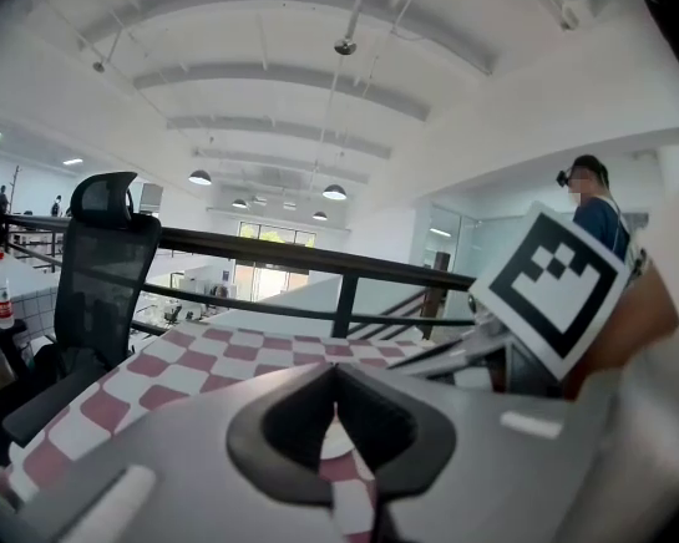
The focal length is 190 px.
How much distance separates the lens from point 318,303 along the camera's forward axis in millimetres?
2070

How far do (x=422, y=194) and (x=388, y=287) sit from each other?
1.726 metres

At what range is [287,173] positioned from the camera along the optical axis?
5085mm

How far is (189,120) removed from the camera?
2.735 meters

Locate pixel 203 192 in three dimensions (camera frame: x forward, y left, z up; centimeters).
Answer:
(477.9, 420.3, 247.8)

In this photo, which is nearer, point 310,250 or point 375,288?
point 310,250

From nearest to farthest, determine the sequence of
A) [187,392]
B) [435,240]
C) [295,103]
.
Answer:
1. [187,392]
2. [295,103]
3. [435,240]

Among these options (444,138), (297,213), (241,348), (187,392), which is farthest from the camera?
(297,213)

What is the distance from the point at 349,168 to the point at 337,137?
115.0cm

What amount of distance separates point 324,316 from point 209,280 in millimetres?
6454

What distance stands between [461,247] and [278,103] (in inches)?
187.26

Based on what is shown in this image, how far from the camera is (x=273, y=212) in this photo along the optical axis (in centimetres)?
554.9

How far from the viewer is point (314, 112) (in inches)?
115.74

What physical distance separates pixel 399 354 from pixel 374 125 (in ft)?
13.313

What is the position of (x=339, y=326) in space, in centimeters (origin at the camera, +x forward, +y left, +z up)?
(68.4, -0.1, -20.7)

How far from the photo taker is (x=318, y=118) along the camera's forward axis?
3130mm

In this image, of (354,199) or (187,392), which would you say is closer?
(187,392)

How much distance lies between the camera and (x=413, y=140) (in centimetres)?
313.5

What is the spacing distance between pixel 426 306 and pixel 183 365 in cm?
282.3

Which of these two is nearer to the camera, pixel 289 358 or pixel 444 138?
pixel 289 358

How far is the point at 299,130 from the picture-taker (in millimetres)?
3413

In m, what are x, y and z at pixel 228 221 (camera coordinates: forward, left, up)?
(5.455, 3.610, 1.658)

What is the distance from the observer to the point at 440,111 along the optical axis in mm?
2311
